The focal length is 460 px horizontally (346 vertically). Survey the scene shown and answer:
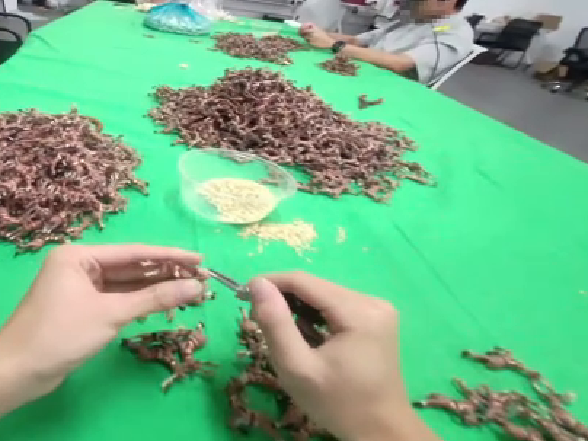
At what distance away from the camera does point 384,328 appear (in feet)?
1.007

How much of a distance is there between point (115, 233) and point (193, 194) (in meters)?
0.127

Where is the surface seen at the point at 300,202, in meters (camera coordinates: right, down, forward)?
(0.007, -0.030, 0.642)

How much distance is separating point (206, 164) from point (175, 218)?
0.159 metres

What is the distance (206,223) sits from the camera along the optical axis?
1.760 feet

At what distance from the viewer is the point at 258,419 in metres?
0.352

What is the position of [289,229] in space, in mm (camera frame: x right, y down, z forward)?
(-8, 13, 584)

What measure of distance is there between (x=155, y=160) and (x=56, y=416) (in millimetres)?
422

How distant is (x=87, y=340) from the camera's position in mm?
252

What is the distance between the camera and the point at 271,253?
1.745 feet

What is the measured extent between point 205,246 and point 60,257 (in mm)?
232

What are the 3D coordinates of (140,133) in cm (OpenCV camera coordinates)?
(-23.3, -17.5, 69.9)

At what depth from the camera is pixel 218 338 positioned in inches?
15.82

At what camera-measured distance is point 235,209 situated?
564 mm

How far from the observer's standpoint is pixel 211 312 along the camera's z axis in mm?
423

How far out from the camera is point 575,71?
26.032 ft
